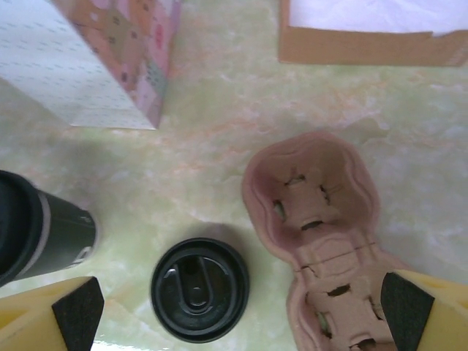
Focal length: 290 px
If something were placed exactly halfway between the takeout coffee @ [36, 227] and the cup carrier @ [322, 212], would it appear to the left of the takeout coffee @ [36, 227]?
=> No.
Moving the takeout coffee @ [36, 227] away from the photo's centre by pushing: which side is the pusher on, right or left?
=> Right.
Assuming the lens faces south, is the cup carrier @ [322, 212] west or east of the loose lid @ [199, 289]?
=> West.
If a printer prints this photo starting from its top edge, which of the takeout coffee @ [36, 227] or the loose lid @ [199, 289] gets printed first?
=> The takeout coffee.
